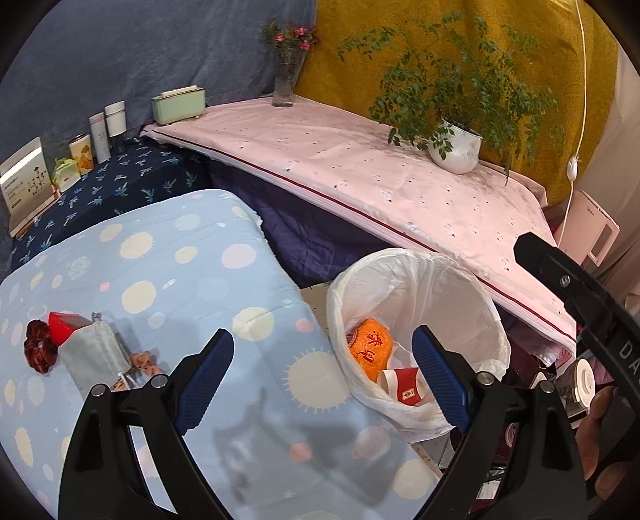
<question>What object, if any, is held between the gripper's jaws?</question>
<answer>The gripper is not holding anything between its jaws.</answer>
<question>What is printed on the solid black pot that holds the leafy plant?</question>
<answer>The pot is white, not black.</answer>
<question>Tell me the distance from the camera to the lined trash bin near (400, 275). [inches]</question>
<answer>14.9 in.</answer>
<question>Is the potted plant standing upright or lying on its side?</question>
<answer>The potted plant is standing upright.</answer>
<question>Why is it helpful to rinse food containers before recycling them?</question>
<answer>Rinsing removes food residue that could contaminate other recyclable materials.</answer>
